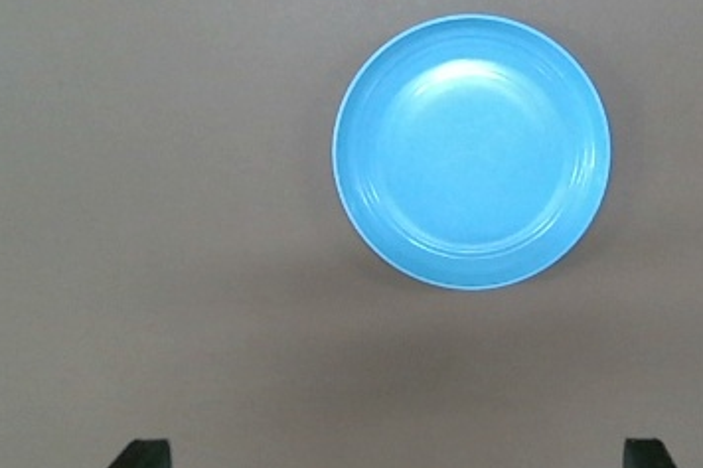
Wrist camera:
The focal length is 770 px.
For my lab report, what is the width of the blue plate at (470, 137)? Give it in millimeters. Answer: 196 mm
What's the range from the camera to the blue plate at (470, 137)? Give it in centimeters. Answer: 56 cm
